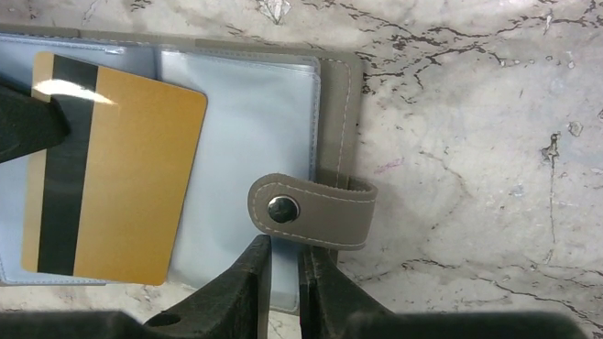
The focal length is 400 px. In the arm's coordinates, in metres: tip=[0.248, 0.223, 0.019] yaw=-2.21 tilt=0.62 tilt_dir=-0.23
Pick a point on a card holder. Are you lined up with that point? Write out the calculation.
Card holder: pixel (243, 110)
Going straight down, the gripper lands at: (287, 242)
Error right in the picture ≈ -0.014 m
Error up in the picture ≈ 0.049 m
Picture right, in the arm's axes = (cos(yaw), sin(yaw)) = (cos(-2.21), sin(-2.21)) = (-0.597, -0.803)
Picture up, in the arm's axes = (-sin(yaw), cos(yaw)) = (0.803, -0.597)
Move = error right × picture right + error up × picture up = -0.014 × (-0.597, -0.803) + 0.049 × (0.803, -0.597) = (0.048, -0.018) m
New position = tip + move = (0.248, 0.223) + (0.048, -0.018) = (0.296, 0.205) m
Length of the move = √(0.048² + (-0.018)²) = 0.051 m
Lined up (within 0.02 m)? 0.051 ≥ 0.02, so no
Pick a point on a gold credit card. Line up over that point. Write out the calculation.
Gold credit card: pixel (119, 179)
Going straight down, the gripper lands at: (287, 242)
Error right in the picture ≈ -0.059 m
Error up in the picture ≈ 0.024 m
Picture right, in the arm's axes = (cos(yaw), sin(yaw)) = (cos(-2.21), sin(-2.21)) = (-0.597, -0.803)
Picture up, in the arm's axes = (-sin(yaw), cos(yaw)) = (0.803, -0.597)
Move = error right × picture right + error up × picture up = -0.059 × (-0.597, -0.803) + 0.024 × (0.803, -0.597) = (0.054, 0.033) m
New position = tip + move = (0.248, 0.223) + (0.054, 0.033) = (0.302, 0.256) m
Length of the move = √(0.054² + 0.033²) = 0.063 m
Lined up before the move (within 0.02 m)? 0.063 ≥ 0.02, so no
